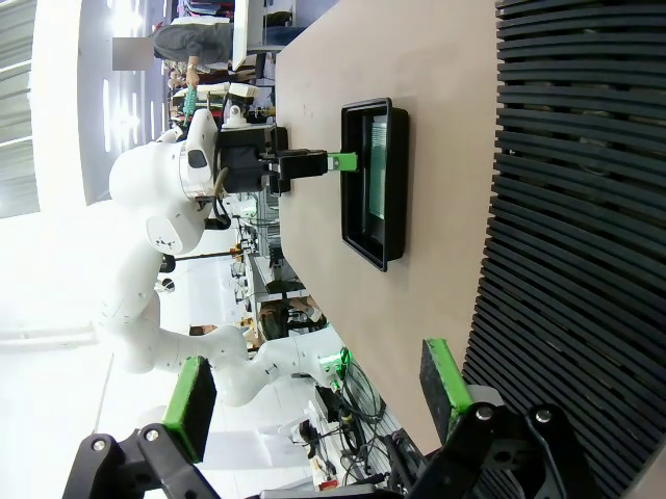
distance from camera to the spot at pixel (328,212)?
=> 26.6 inches
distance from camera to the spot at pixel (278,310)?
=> 123.4 inches
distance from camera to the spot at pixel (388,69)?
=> 15.9 inches
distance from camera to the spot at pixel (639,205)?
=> 5.7 inches
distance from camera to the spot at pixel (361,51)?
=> 18.1 inches
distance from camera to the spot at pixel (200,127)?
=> 16.6 inches
